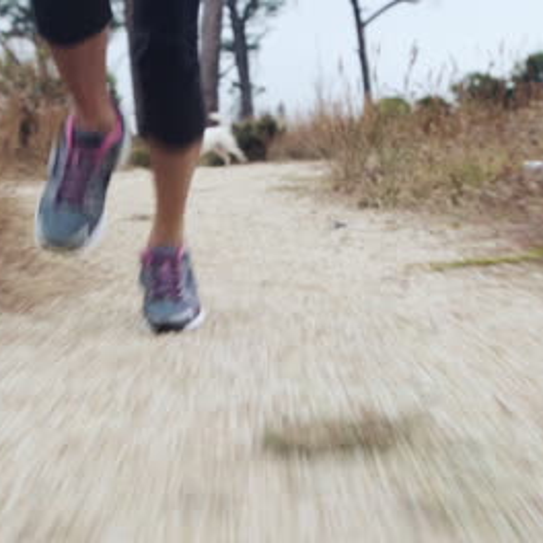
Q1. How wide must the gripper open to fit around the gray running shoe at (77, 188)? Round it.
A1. 0.1 meters

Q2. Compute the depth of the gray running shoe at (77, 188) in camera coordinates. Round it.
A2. 1.4 meters

